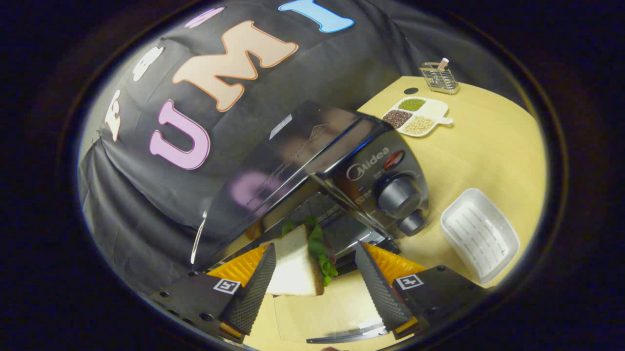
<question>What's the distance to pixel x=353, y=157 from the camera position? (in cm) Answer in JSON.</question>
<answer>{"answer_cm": 8.4}</answer>
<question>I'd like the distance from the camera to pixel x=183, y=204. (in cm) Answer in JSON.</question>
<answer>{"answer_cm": 60.4}</answer>
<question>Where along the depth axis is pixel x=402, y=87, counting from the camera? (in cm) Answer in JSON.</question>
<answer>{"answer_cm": 41.1}</answer>
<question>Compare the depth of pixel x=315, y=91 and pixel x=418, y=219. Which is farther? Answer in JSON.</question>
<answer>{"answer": "pixel x=315, y=91"}</answer>
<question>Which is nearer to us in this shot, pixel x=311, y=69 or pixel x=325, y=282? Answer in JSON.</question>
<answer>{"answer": "pixel x=325, y=282"}</answer>
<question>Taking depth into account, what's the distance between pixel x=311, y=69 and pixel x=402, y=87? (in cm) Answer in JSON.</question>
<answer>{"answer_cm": 32.7}</answer>
